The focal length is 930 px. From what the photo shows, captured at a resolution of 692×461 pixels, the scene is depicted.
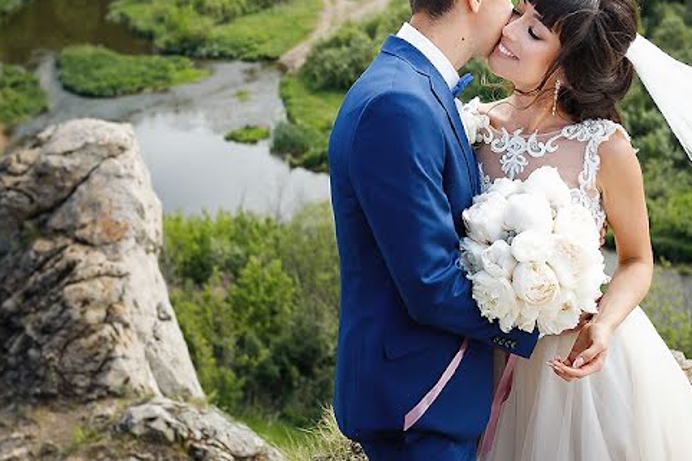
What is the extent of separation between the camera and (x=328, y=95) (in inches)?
1372

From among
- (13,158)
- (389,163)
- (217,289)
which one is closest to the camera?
(389,163)

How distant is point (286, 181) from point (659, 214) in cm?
1143

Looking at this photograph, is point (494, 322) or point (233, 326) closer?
point (494, 322)

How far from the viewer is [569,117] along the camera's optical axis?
379cm

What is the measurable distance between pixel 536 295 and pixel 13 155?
8.11m

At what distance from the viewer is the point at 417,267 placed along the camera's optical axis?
299 cm

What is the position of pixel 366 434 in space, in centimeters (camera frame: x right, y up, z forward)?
(7, -71, 329)

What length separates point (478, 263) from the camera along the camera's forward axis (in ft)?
10.2

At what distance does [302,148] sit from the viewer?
30.7 metres

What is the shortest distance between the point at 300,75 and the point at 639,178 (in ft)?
112

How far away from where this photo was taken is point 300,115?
33.1 m

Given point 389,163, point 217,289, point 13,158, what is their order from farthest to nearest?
1. point 217,289
2. point 13,158
3. point 389,163

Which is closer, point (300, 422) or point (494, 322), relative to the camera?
point (494, 322)

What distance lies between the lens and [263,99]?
3554 cm

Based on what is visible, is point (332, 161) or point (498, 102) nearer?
point (332, 161)

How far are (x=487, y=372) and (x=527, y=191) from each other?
27.4 inches

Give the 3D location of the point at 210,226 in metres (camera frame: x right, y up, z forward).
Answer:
(-3.21, 0.11, 22.08)

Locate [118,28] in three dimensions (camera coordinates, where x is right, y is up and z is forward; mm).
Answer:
(-10866, 9684, 44086)

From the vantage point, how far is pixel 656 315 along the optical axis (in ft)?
52.9

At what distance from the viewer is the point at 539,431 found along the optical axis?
3.73 metres

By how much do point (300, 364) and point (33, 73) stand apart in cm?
2532

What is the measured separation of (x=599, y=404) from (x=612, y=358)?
19 centimetres
